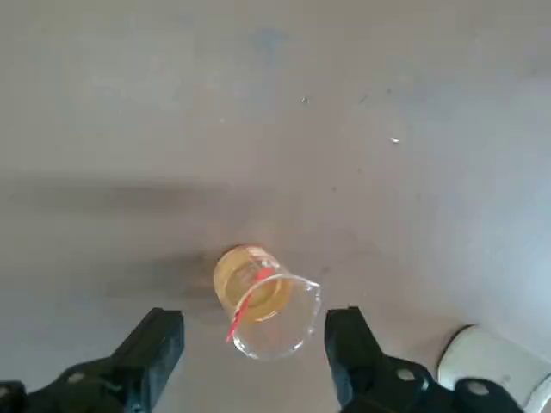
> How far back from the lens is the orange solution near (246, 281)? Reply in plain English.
The depth is 28.5 centimetres.
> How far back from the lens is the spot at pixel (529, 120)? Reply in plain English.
The depth is 47.0 centimetres.
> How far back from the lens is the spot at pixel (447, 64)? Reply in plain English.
The depth is 39.7 centimetres.
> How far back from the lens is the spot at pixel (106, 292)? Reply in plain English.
The depth is 31.1 centimetres.
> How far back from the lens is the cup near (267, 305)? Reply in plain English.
The depth is 33.1 centimetres.
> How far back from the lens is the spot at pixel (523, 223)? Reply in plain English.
The depth is 51.2 centimetres.
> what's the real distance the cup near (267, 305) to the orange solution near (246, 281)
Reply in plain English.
Just about 5.9 centimetres.
